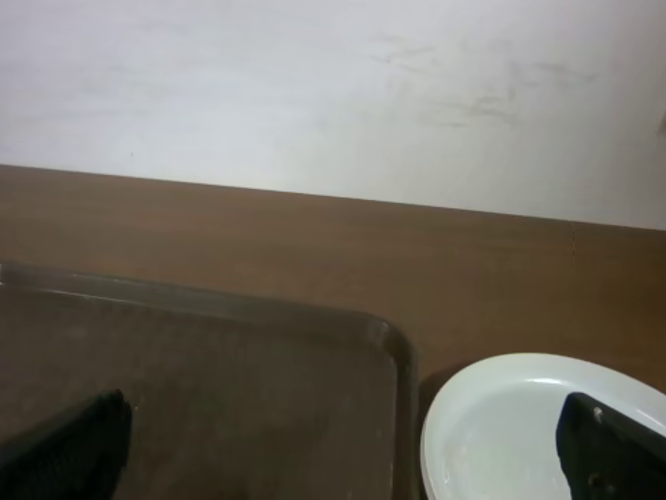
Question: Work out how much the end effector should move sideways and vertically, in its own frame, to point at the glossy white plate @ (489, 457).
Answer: 3.5 in to the right / 6.2 in down

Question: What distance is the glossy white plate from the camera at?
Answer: approx. 10.7 in

